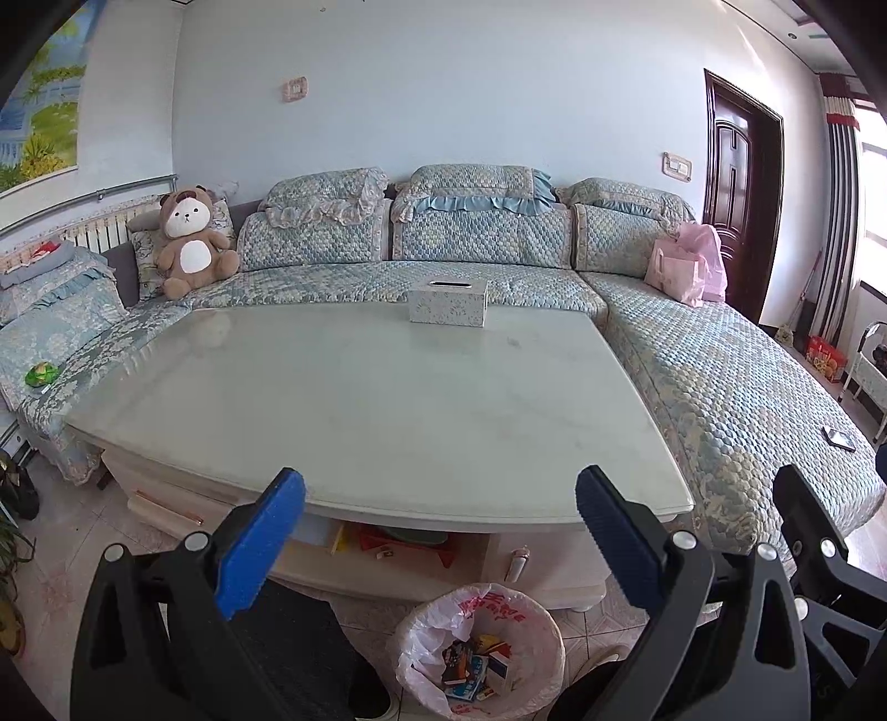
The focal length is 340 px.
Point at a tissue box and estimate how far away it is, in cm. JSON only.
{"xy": [448, 301], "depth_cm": 79.5}
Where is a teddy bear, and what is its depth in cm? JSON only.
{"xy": [192, 242], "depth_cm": 140.9}
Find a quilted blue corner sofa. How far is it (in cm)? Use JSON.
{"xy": [721, 377], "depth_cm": 70.7}
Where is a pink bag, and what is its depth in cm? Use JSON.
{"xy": [685, 272], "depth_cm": 117.9}
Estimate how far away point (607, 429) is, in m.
0.493
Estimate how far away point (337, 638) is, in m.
0.353
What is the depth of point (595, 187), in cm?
150.7
